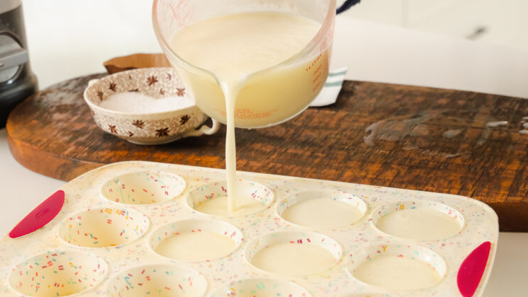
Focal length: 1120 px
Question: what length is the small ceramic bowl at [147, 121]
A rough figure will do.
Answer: 0.12 m.

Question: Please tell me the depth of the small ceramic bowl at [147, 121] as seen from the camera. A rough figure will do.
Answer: 0.94 m.

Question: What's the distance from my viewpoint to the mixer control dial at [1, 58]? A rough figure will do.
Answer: 1.02 m.

